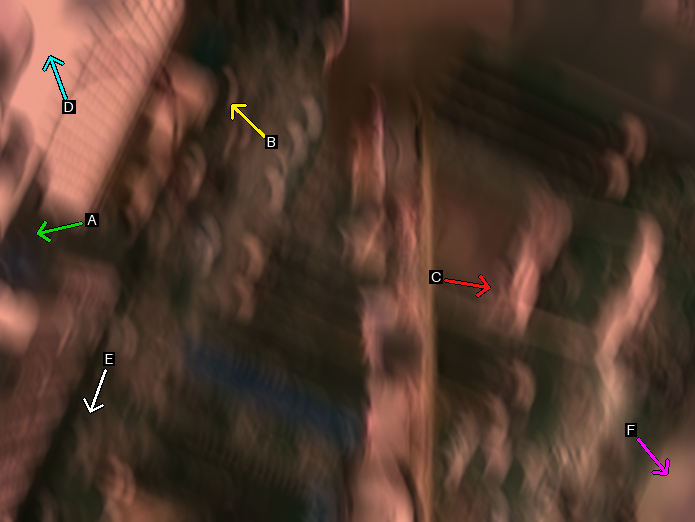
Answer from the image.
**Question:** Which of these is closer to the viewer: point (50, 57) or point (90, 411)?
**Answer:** point (50, 57)

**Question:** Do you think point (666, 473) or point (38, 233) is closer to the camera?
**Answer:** point (38, 233)

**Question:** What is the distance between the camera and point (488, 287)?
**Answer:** approx. 16.0in

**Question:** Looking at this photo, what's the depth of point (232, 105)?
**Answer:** approx. 16.4in

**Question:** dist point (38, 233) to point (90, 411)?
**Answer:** approx. 5.1in

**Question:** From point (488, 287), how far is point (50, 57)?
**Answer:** approx. 9.3in

